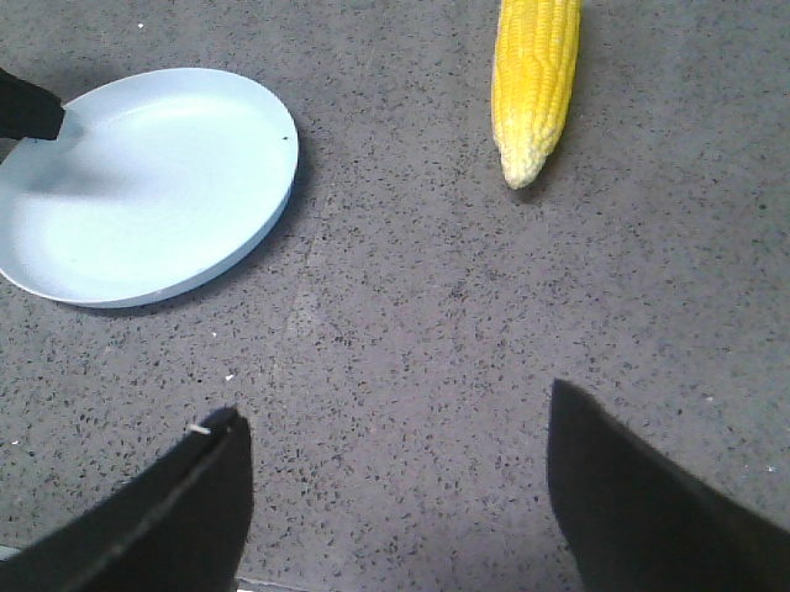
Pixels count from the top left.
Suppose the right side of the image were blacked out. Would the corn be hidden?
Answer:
yes
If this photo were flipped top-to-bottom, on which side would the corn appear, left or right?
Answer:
right
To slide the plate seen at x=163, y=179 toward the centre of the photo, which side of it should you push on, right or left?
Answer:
left
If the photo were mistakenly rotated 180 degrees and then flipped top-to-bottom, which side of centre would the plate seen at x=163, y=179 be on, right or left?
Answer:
right
